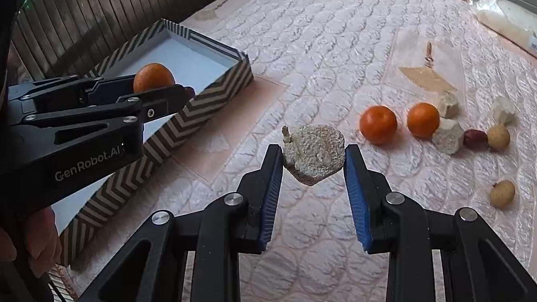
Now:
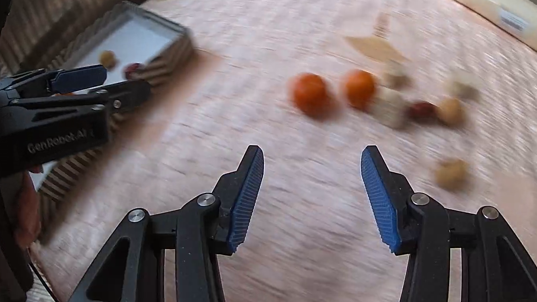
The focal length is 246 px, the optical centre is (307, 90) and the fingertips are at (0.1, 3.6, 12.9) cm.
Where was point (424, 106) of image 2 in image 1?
[474, 133]
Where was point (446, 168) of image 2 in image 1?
[496, 190]
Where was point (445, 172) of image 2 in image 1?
[495, 193]
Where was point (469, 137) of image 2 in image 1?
[513, 160]
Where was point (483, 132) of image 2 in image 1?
[523, 154]
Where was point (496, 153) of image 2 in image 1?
[534, 173]
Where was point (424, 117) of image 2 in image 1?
[475, 144]
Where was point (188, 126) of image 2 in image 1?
[253, 156]
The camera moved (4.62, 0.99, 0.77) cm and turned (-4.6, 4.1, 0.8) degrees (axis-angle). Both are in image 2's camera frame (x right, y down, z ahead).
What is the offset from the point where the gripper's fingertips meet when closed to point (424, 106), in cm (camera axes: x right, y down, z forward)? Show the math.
Same point in image 1: (474, 133)
Lens distortion: too large to triangulate
Estimated depth ≈ 20.0 cm
Right of the camera ≈ 10.3 cm
Down from the camera ≈ 1.4 cm
Offset = (right, down, depth) - fingertips = (10.3, 1.4, 20.0) - (0.1, 3.6, 12.9) = (10.2, -2.2, 7.1) cm
Would the fingertips close on that exact spot? no
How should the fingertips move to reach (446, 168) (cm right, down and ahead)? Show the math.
Same point in image 1: (496, 190)
Lens distortion: too large to triangulate
Estimated depth ≈ 16.0 cm
Right of the camera ≈ 10.7 cm
Down from the camera ≈ 6.0 cm
Offset = (right, down, depth) - fingertips = (10.7, 6.0, 16.0) - (0.1, 3.6, 12.9) = (10.6, 2.4, 3.1) cm
Would the fingertips close on that exact spot? no
